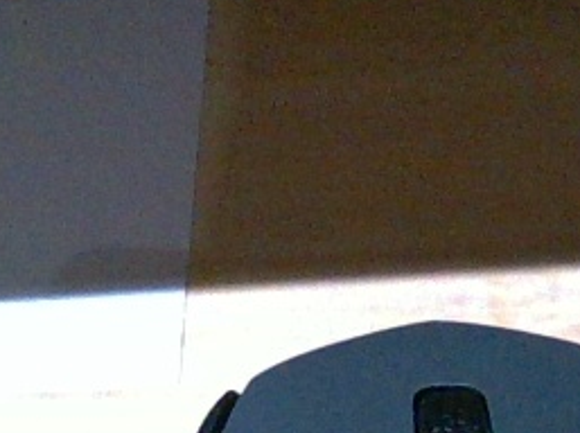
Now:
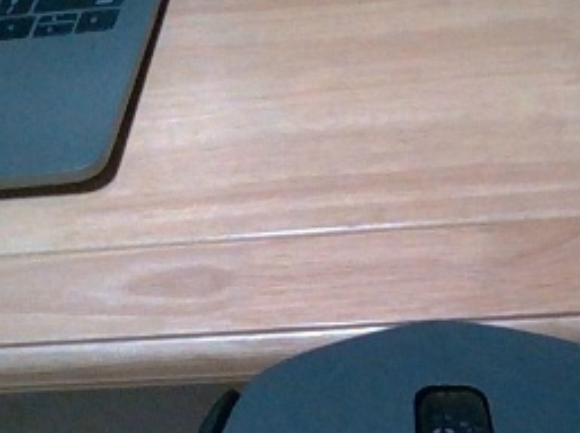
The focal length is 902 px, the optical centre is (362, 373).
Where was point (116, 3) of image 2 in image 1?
out of view
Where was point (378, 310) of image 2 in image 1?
hidden
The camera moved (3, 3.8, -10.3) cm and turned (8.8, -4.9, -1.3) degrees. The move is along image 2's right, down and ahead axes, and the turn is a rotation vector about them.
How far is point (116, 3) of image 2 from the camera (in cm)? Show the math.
Same point in image 1: out of view, so can't triangulate
Estimated depth ≈ 38.7 cm
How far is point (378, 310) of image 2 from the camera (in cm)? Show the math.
Same point in image 1: hidden, so can't triangulate
Estimated depth ≈ 27.5 cm
